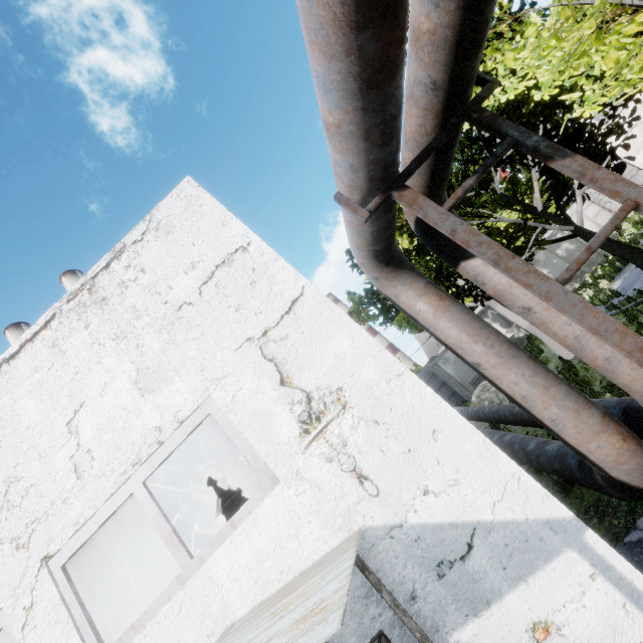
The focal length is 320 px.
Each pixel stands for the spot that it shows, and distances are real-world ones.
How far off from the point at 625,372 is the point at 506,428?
353 inches

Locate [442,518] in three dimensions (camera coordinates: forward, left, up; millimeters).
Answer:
(3137, -1181, -1926)

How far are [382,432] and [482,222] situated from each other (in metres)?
6.14

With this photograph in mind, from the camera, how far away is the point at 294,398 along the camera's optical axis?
12.2 ft

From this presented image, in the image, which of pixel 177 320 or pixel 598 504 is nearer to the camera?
pixel 177 320

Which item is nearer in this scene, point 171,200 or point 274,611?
point 274,611

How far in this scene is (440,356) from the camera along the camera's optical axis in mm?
20859

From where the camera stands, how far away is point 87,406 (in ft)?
13.8

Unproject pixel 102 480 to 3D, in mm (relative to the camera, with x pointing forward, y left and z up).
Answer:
(3893, 2646, -1928)

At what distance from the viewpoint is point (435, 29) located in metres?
2.22

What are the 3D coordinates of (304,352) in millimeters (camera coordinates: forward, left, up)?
(3844, 198, -366)

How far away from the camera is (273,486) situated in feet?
11.6

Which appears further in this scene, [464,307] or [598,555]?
[464,307]

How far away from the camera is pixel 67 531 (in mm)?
3807

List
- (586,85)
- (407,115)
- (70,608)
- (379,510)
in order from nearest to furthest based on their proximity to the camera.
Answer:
(407,115)
(379,510)
(70,608)
(586,85)

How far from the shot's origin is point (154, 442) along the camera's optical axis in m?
3.90

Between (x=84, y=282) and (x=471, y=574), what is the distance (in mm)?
5966

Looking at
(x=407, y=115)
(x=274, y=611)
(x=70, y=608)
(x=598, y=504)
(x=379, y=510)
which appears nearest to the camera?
(x=274, y=611)

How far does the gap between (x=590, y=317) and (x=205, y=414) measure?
3858 mm

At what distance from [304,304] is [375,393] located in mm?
1357

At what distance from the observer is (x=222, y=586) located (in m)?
3.34

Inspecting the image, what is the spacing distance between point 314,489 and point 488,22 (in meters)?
4.24

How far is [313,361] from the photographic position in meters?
3.79
